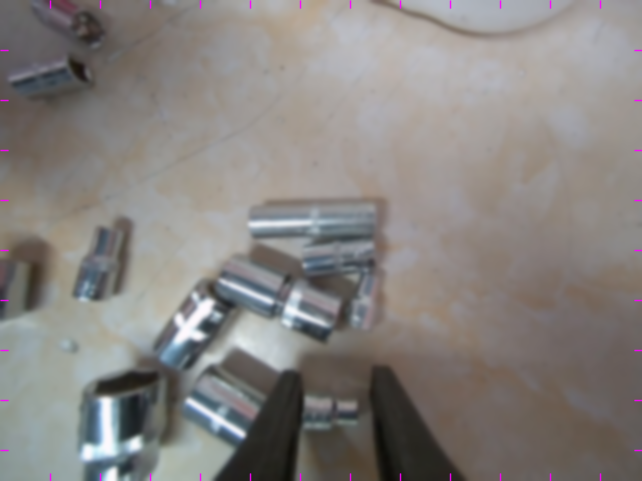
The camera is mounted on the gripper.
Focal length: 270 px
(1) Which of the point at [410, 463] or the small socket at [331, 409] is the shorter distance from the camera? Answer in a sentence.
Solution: From the camera's viewpoint, the closer of the point at [410, 463] and the small socket at [331, 409] is the point at [410, 463].
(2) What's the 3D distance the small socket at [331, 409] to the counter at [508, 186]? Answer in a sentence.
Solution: The actual distance between the small socket at [331, 409] and the counter at [508, 186] is close to 10.1 cm.
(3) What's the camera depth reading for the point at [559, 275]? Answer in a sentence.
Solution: The estimated depth of the point at [559, 275] from the camera is 9.5 cm.
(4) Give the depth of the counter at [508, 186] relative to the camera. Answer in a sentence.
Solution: The z-distance from the camera to the counter at [508, 186] is 9.9 cm.
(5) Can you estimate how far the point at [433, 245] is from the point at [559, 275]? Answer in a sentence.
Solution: The distance of the point at [559, 275] from the point at [433, 245] is about 4.5 cm.
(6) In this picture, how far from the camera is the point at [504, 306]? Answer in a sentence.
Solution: The point at [504, 306] appears at a camera distance of 9.6 cm.
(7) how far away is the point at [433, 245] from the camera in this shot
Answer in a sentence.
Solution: The z-distance from the camera to the point at [433, 245] is 10.1 cm.
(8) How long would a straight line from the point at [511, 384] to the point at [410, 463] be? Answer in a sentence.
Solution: Taking depth into account, the point at [511, 384] and the point at [410, 463] are 5.8 cm apart.
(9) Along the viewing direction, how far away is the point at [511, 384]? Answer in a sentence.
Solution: Measured from the camera, the point at [511, 384] is 9.4 cm away.
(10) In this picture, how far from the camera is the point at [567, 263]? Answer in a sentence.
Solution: Relative to the camera, the point at [567, 263] sits at a depth of 9.4 cm.
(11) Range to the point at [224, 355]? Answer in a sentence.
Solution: The scene depth at the point at [224, 355] is 10.8 cm.
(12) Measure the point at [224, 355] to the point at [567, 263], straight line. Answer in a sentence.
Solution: The straight-line distance between the point at [224, 355] and the point at [567, 263] is 13.2 cm.
